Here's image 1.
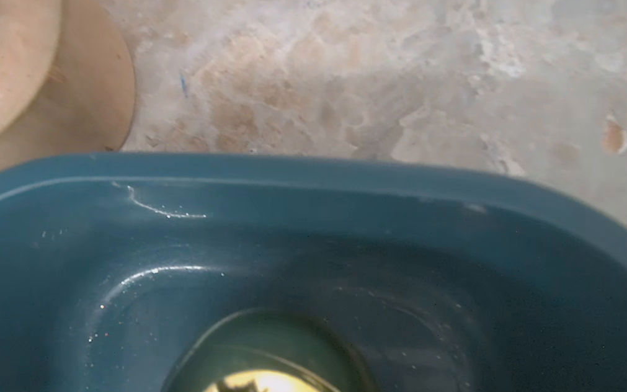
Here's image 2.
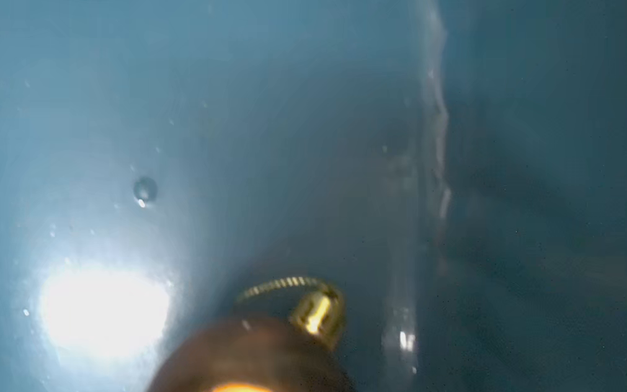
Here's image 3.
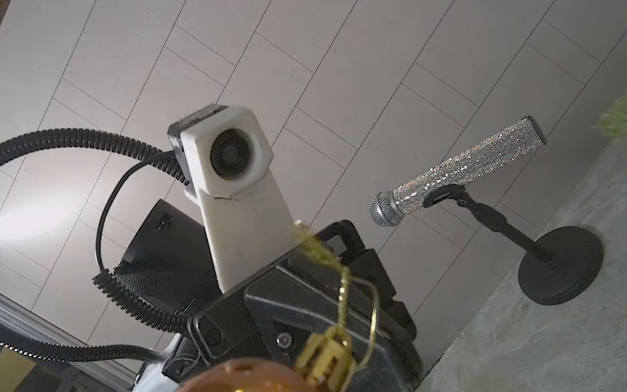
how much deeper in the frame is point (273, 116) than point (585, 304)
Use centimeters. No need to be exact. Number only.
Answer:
13
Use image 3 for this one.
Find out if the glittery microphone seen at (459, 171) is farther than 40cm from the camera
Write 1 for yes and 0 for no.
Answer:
1
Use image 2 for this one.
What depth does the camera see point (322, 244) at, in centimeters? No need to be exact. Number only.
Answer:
11
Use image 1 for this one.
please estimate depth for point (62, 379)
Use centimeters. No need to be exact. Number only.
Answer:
12
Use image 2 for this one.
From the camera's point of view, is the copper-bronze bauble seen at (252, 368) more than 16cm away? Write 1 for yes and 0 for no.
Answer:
0
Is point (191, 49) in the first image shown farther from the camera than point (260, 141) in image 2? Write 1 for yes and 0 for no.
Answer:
1
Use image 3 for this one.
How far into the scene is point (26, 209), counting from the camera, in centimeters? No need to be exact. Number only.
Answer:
69
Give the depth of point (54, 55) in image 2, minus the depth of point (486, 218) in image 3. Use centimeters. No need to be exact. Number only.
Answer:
-54
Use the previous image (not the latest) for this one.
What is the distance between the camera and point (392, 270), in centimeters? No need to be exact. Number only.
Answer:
11
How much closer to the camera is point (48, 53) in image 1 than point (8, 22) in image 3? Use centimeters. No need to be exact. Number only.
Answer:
54
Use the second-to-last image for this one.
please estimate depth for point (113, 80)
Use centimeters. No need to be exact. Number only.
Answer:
10
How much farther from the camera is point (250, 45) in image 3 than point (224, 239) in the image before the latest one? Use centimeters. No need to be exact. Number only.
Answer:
59
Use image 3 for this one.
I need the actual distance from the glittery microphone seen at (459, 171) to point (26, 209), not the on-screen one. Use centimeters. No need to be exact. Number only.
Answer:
72
